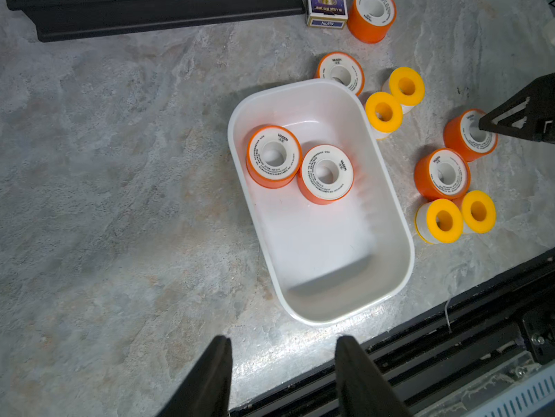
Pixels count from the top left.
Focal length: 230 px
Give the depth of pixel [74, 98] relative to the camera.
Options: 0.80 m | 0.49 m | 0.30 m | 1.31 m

0.30 m

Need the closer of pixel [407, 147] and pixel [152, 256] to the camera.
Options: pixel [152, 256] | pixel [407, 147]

pixel [152, 256]

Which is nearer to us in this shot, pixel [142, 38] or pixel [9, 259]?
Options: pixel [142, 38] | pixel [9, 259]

pixel [9, 259]

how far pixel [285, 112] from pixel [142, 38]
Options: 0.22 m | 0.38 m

0.22 m

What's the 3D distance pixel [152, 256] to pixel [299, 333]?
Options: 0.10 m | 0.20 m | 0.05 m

0.20 m

